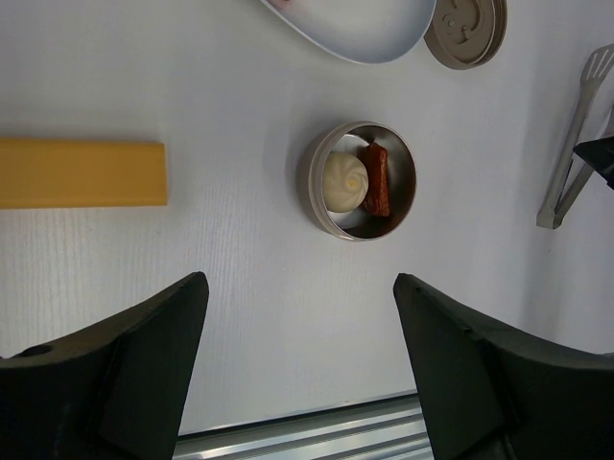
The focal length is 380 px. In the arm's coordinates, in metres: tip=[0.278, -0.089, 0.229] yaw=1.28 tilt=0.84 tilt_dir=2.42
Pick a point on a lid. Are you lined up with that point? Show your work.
Lid: pixel (465, 34)
Spot straight below the gripper: (205, 226)
Offset right in the picture ≈ 0.299 m
Offset up in the picture ≈ 0.219 m
Picture right, in the arm's axes = (cos(yaw), sin(yaw)) = (cos(1.28), sin(1.28)) = (0.287, 0.958)
Picture up, in the arm's axes = (-sin(yaw), cos(yaw)) = (-0.958, 0.287)
Move = offset right · picture right + offset up · picture up = 0.299 · (0.287, 0.958) + 0.219 · (-0.958, 0.287) = (-0.124, 0.349) m
New position = tip + move = (0.278, -0.089) + (-0.124, 0.349) = (0.154, 0.260) m
Length of the move = √((-0.124)² + 0.349²) = 0.370 m
Lined up (within 0.02 m)? 0.370 ≥ 0.02, so no
